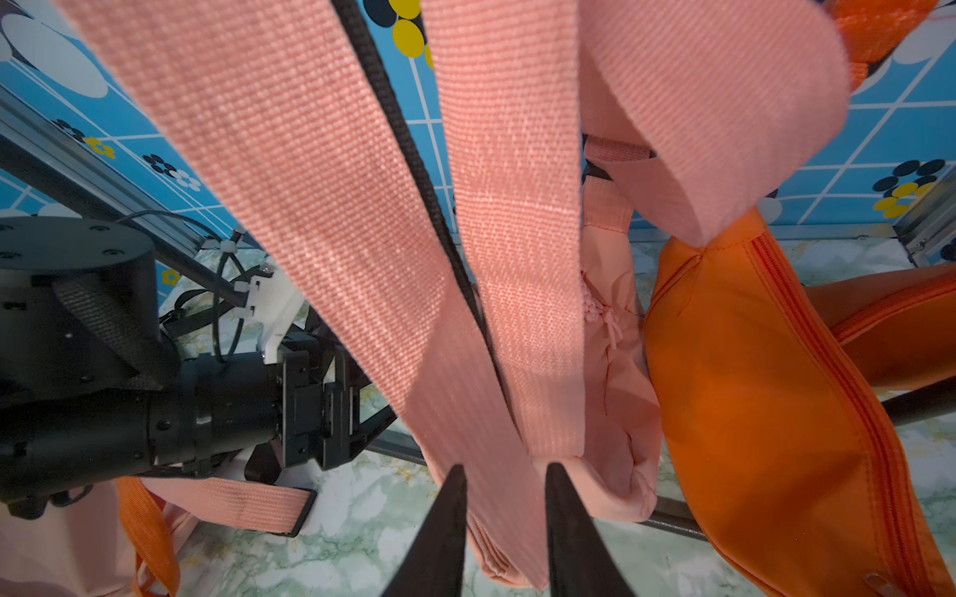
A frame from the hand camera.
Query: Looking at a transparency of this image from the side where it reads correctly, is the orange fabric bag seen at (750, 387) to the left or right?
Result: right
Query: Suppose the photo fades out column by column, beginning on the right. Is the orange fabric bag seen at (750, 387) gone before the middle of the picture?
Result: yes
